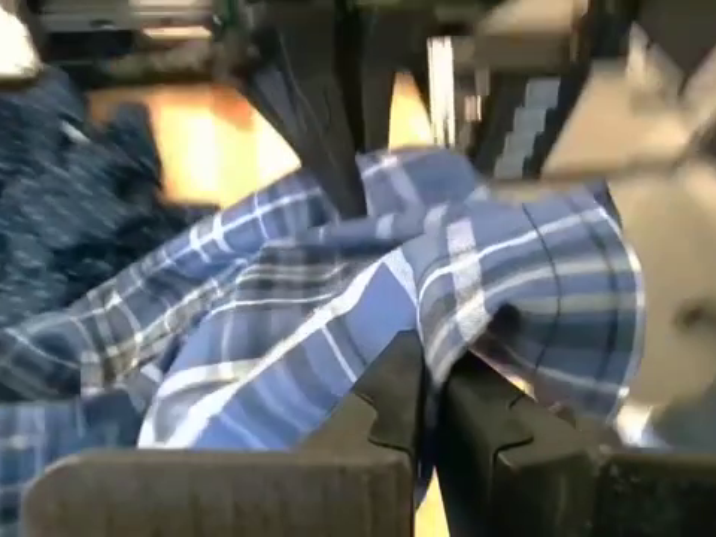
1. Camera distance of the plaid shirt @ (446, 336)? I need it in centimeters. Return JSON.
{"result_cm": 8.9}
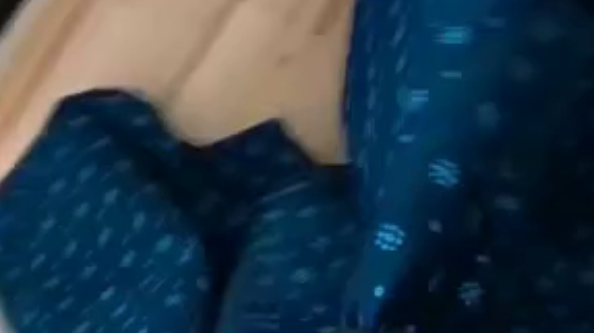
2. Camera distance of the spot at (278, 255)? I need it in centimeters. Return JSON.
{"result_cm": 22.8}
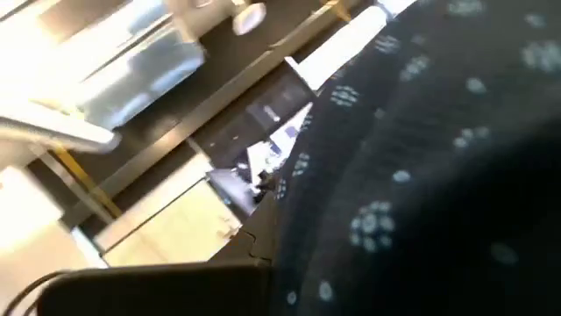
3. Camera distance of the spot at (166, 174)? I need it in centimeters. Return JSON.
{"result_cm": 319.3}
